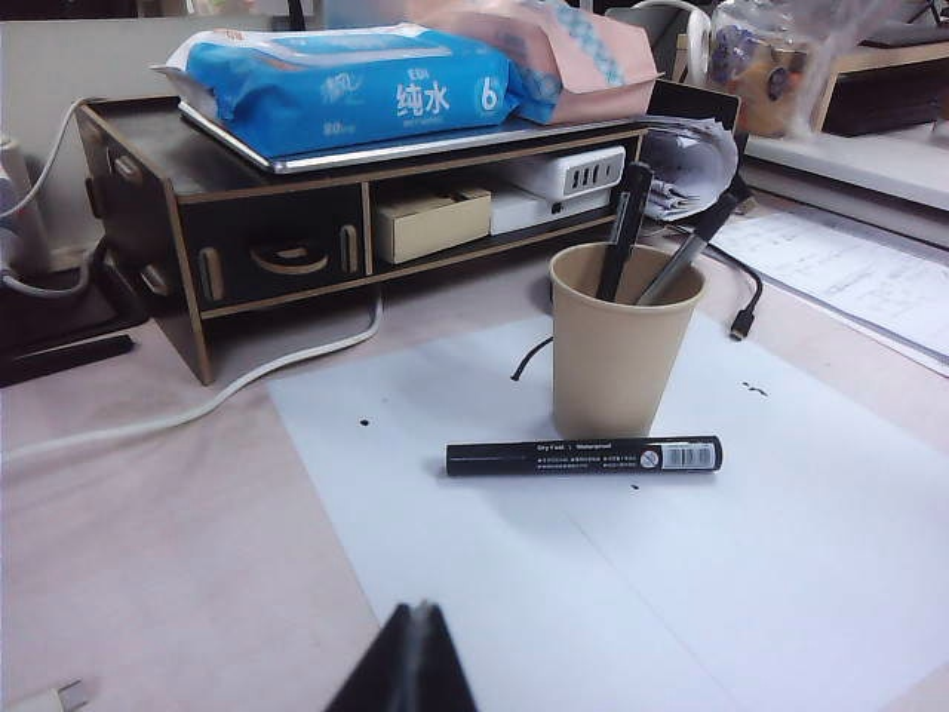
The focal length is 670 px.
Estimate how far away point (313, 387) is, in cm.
39.1
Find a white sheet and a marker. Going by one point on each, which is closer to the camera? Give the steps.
White sheet: at (593, 564), depth: about 29.0 cm
Marker: at (586, 456), depth: about 33.0 cm
Comparison: 29.0 < 33.0
Closer to the camera: white sheet
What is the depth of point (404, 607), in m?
0.27
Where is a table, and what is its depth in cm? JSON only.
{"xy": [165, 551], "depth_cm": 28.6}
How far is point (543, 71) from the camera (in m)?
0.45
